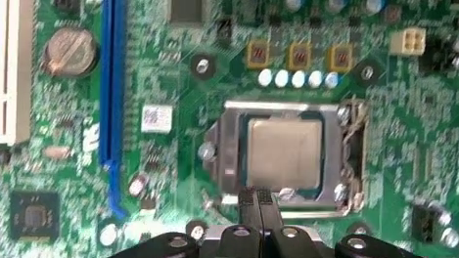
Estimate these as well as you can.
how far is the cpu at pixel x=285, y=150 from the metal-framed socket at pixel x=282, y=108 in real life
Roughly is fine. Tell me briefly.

Roughly 0.02 meters.

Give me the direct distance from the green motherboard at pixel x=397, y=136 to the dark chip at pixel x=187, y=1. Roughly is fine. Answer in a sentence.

They're about 0.12 meters apart.

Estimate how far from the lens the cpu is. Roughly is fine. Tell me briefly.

About 0.17 meters from the camera.

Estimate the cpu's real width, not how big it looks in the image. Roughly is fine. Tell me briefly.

The cpu: about 0.03 meters.

